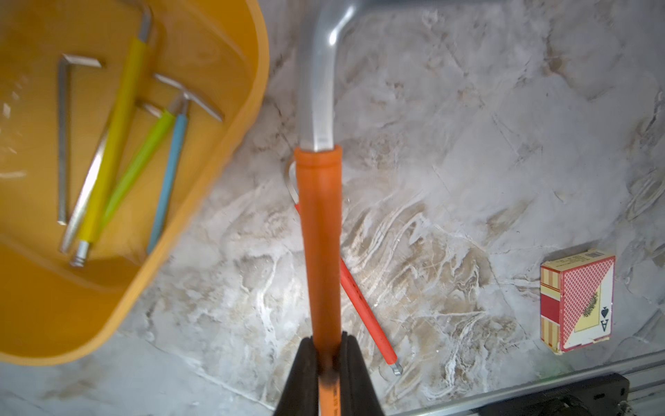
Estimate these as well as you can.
Tell me how far into the scene the surface at (173,97) sits, measured from the camera. Use centimetres.
17.6
Tell me how far into the scene the surface at (230,110) sits, measured from the camera. Use centimetres.
18.3
Tell me how far into the scene the surface at (455,81) sits, measured from the camera. Use centimetres.
20.5
Tell me how far into the scene the surface at (489,168) sits, measured from the camera. Use centimetres.
22.4
Tell me how far into the scene the surface at (145,64) sits, measured from the camera. Use centimetres.
17.0
